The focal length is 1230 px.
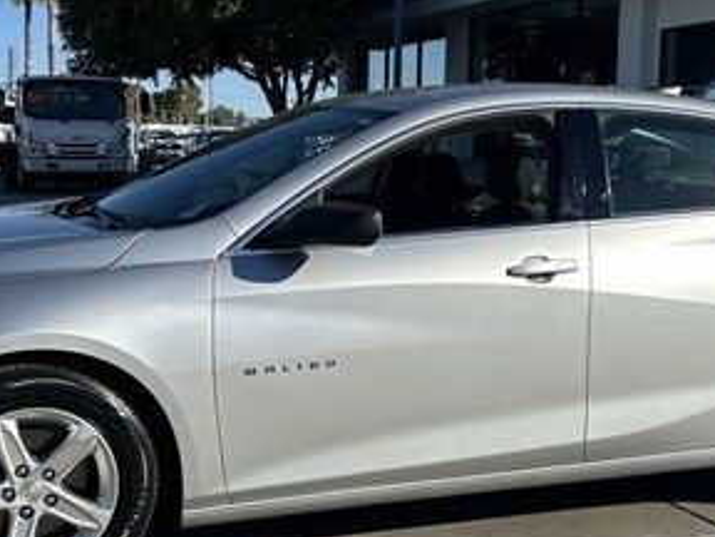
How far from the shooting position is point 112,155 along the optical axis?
22.4 m

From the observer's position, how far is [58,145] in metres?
22.1

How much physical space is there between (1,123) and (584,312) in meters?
23.8

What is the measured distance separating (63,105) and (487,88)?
19.0m

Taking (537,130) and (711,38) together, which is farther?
(711,38)

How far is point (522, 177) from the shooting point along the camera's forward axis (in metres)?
4.16

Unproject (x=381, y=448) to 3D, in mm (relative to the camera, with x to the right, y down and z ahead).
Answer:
(73, 557, 3817)

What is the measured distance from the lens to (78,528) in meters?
3.58

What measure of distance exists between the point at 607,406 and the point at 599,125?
0.97 meters

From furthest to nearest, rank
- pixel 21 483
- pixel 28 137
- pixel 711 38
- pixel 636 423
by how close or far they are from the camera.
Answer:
pixel 28 137
pixel 711 38
pixel 636 423
pixel 21 483

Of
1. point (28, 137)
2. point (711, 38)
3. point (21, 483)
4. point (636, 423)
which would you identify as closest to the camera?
point (21, 483)

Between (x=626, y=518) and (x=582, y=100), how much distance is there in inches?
59.1

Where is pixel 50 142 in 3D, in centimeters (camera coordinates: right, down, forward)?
(-553, -227, 2207)

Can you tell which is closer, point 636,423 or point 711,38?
point 636,423

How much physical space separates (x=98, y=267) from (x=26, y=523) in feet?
2.48

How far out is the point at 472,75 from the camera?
2541 cm

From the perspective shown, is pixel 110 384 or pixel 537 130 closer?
pixel 110 384

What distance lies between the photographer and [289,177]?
3.85 m

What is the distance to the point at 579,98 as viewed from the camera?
4.29 m

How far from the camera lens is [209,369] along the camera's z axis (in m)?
3.58

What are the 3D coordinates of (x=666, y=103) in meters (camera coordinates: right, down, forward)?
(1.11, -0.60, 4.42)

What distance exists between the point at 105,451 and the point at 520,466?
135 centimetres

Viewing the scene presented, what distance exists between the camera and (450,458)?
3.91 meters
